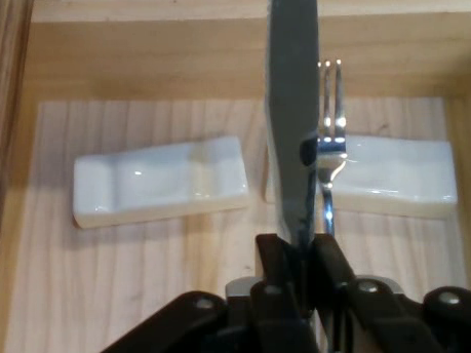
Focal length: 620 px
Q: Jaw opening for the small white glossy block at (179, 180) (millimeters)?
A: 43mm
Q: The small white glossy block at (179, 180): how long (millimeters)?
A: 102mm
Q: The small white glossy block at (179, 180) and the slim metal knife at (292, 51): which one is nearer to the camera?
A: the slim metal knife
Q: what is distance of the fork at (331, 144) to the camera
(Unit: millimeters)
A: 359mm
